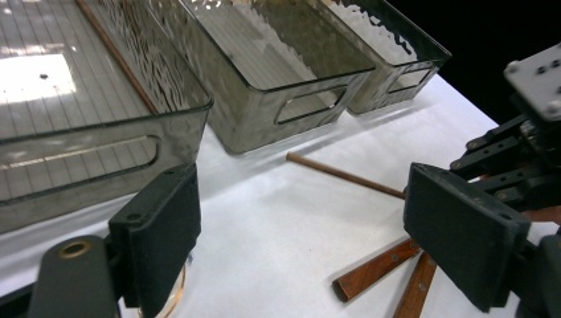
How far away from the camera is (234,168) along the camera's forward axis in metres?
0.246

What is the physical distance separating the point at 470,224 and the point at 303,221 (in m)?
0.170

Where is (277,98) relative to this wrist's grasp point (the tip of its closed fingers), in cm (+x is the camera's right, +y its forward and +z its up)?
(-1.2, 10.1, 5.3)

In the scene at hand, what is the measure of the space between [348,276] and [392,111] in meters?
0.259

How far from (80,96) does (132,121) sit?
12.9 cm

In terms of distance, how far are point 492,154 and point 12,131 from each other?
35.4 centimetres

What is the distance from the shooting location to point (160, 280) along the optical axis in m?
0.072

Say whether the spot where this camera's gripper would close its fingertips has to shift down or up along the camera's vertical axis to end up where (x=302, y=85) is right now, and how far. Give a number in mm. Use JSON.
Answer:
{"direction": "up", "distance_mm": 64}

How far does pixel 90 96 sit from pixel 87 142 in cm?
12.4

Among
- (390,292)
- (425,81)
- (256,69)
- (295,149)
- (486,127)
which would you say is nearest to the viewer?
(390,292)

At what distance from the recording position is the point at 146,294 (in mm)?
68

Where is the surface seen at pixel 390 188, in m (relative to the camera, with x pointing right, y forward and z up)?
(0.113, 0.294, -0.030)

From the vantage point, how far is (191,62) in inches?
9.94

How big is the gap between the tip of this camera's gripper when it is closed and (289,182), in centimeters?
14.5

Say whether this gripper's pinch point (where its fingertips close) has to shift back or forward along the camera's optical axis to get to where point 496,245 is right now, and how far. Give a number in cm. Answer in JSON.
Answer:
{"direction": "back", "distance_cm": 4.7}

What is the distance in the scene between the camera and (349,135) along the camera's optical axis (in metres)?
0.329

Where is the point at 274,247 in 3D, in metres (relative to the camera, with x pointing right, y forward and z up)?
(-0.004, 0.215, -0.066)

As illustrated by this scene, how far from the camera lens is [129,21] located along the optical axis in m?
0.258

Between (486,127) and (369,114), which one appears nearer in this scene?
(369,114)

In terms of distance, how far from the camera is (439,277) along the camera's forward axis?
0.249 metres

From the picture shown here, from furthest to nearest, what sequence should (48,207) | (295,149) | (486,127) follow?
(486,127)
(295,149)
(48,207)

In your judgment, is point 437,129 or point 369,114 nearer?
point 369,114

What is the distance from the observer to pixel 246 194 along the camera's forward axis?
235 mm

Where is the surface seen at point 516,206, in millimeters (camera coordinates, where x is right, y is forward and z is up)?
(162, 195, -32)

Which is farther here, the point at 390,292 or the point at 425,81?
the point at 425,81

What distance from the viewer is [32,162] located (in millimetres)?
132

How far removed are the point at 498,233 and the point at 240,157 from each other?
0.210m
